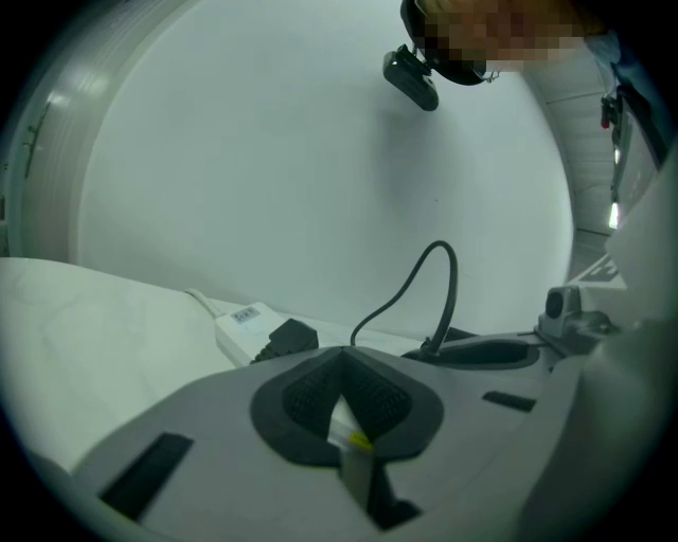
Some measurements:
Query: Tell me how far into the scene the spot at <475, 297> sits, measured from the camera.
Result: It's 30.3 cm away.
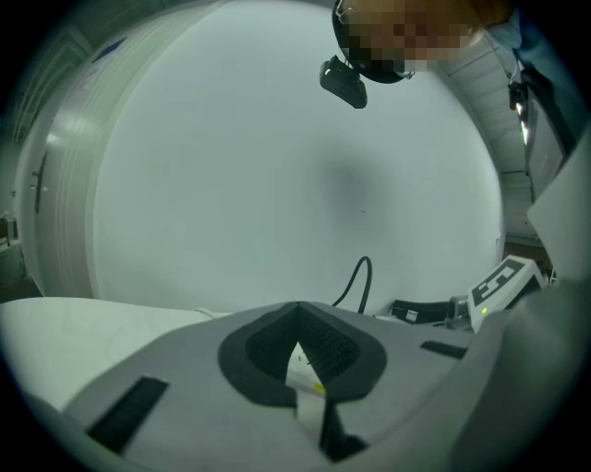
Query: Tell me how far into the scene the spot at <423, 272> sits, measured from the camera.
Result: It's 32.9 cm away.
